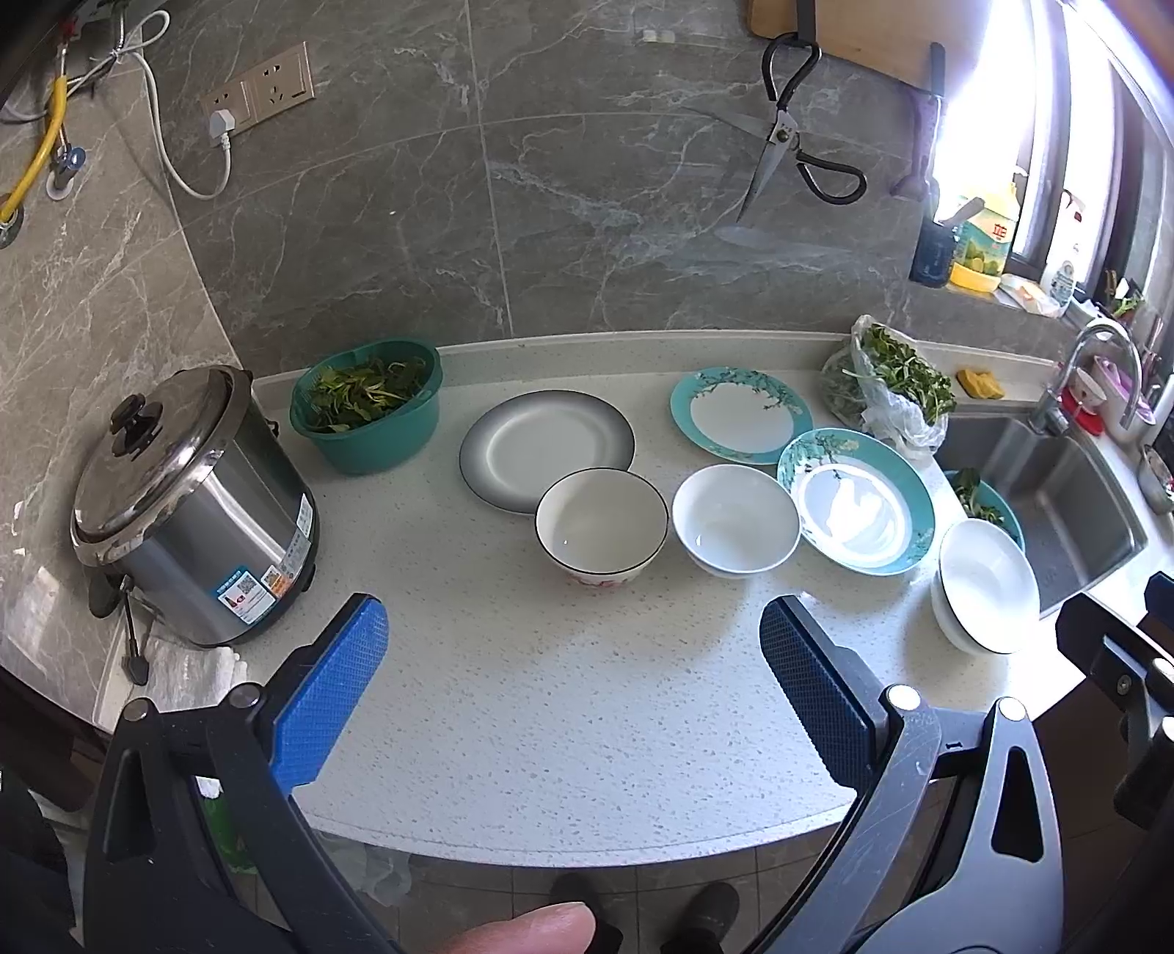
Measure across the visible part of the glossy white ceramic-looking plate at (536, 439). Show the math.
Actual span ≈ 20.6 cm
Opposite edges: (465, 482), (618, 411)
Apparent span = √((618 - 465)² + (482 - 411)²) = 169 px
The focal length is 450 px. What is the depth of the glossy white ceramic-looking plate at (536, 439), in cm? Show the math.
Distance = focal length · actual span / apparent span = 450 · 20.6 / 169 = 54.9 cm
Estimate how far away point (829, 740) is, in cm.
6.4
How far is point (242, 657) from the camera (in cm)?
34.7
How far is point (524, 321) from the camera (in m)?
0.533
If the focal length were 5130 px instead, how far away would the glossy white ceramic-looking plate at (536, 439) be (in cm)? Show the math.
Distance = focal length · actual span / apparent span = 5130 · 20.6 / 169 = 625.3 cm
